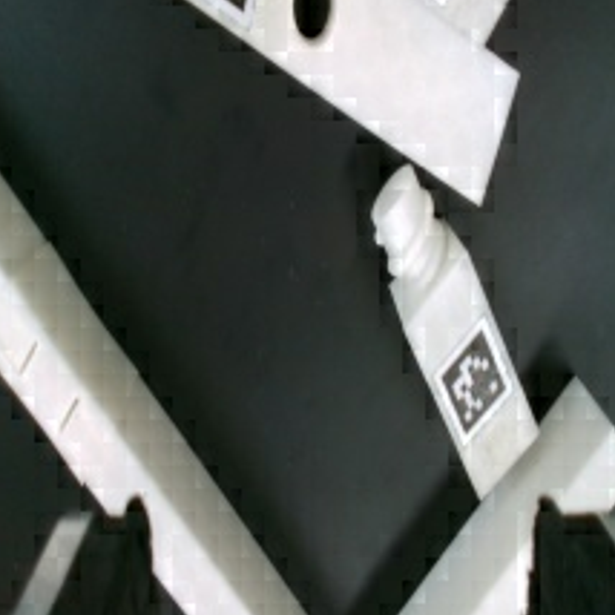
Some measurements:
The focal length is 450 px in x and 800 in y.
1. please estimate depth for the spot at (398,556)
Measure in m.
around 0.244 m
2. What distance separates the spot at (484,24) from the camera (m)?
around 0.160 m
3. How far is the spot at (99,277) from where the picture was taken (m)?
around 0.207 m
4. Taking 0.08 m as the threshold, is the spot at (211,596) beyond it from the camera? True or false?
true
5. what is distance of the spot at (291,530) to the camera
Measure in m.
around 0.238 m
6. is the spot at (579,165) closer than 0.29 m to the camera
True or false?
true
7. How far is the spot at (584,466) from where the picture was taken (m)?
around 0.202 m
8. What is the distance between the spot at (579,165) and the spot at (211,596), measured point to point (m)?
around 0.200 m
